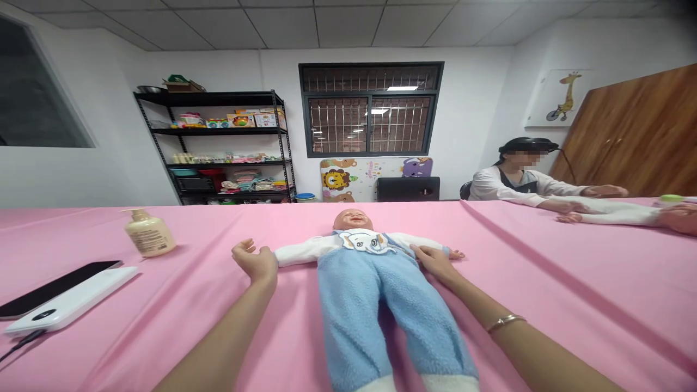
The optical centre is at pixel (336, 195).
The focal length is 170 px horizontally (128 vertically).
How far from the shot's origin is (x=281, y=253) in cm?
41.1

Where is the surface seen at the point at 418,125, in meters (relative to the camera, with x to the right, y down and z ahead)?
(1.168, -1.324, 2.486)

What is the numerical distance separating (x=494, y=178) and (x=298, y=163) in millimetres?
2078

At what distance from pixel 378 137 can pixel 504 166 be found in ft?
6.319

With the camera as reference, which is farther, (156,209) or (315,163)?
(315,163)

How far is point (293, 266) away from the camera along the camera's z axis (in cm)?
41.4

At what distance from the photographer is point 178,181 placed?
2413mm

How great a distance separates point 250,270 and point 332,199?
218.6 cm

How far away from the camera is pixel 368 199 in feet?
8.321

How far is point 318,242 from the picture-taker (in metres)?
0.427

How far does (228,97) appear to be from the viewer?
1843mm

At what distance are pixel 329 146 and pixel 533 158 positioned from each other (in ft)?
6.895

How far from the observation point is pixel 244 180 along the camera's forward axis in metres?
2.434

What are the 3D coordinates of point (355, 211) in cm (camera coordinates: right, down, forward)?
(5.5, 6.2, 50.8)

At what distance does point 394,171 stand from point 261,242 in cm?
234.4

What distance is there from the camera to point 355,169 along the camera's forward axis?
7.846ft

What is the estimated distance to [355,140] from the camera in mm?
2553

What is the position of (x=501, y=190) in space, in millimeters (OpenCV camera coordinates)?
(939, -40, 995)

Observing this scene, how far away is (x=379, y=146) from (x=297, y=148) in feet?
4.180
